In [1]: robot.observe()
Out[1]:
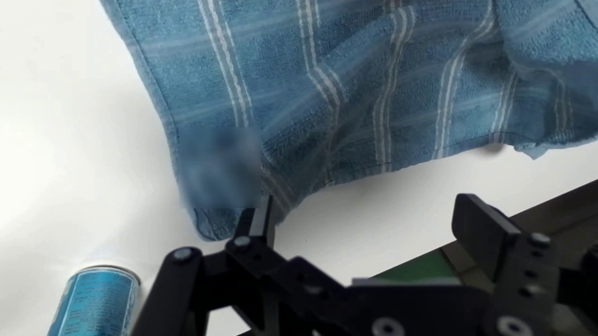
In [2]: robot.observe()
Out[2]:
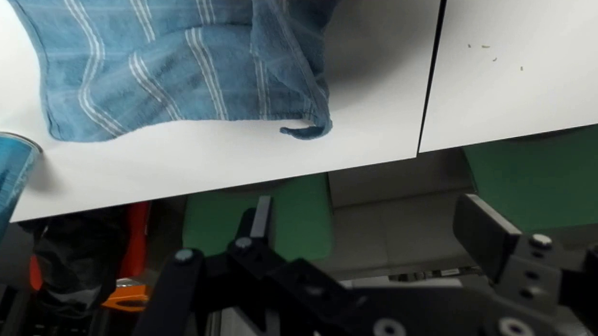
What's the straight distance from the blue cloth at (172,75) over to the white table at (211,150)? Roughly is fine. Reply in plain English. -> Approximately 185 mm.
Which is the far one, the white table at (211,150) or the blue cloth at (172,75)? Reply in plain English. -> Probably the white table.
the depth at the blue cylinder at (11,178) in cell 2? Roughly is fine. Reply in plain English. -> Approximately 425 mm.
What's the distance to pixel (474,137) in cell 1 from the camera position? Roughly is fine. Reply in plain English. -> Its depth is about 314 mm.
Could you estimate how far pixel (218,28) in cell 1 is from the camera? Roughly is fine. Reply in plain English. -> It's roughly 207 mm from the lens.
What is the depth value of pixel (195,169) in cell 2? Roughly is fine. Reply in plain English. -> Roughly 547 mm.
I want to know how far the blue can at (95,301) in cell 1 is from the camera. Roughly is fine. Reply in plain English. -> 296 mm.
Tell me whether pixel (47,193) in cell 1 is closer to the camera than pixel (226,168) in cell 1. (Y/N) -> N
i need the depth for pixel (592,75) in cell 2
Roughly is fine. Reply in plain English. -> The depth is 420 mm.
